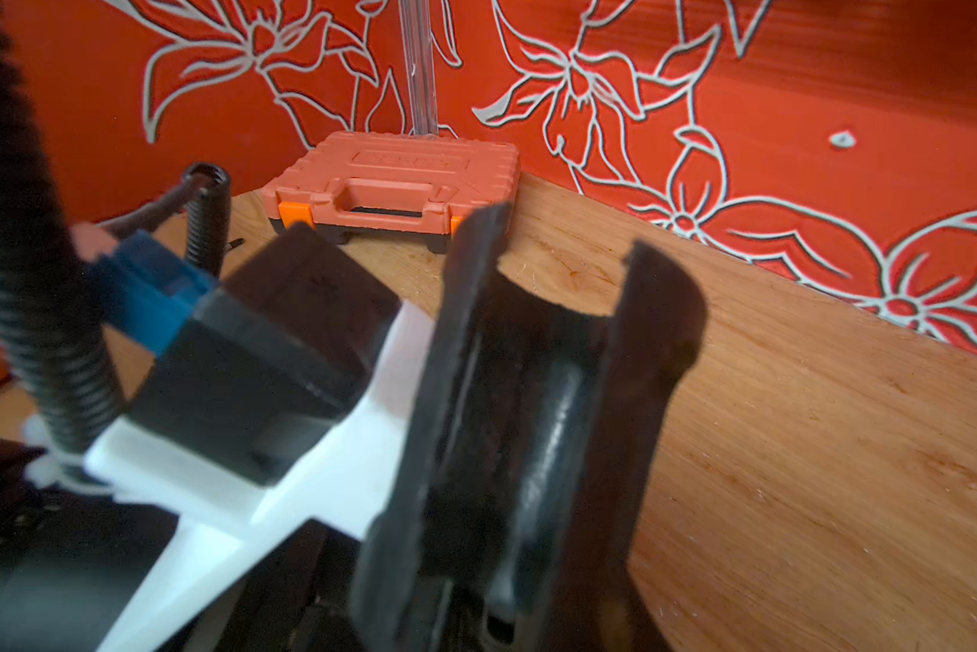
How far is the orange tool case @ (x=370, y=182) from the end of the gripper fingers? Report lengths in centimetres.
42.8 centimetres, roughly.
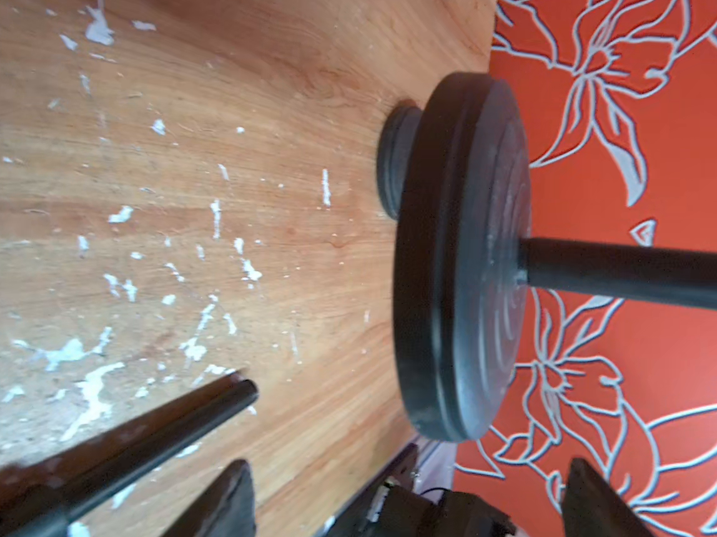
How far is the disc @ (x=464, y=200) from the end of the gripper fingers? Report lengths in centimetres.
6.3 centimetres, roughly.
